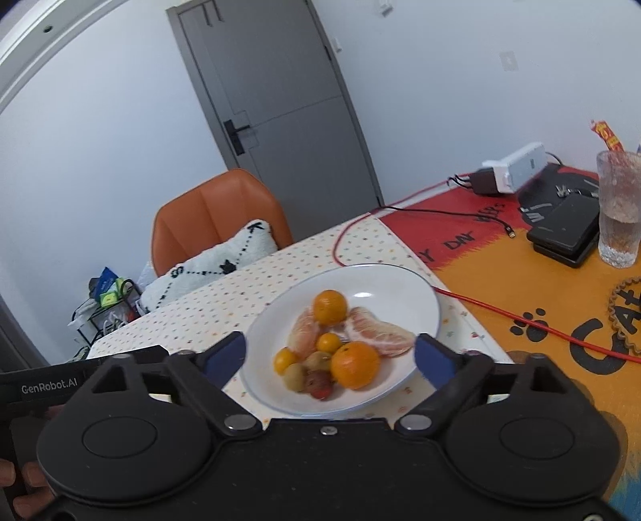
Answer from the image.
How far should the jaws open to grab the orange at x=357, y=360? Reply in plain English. About 0.040 m, judging by the image.
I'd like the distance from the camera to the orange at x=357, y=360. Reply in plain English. I'd say 0.244 m.
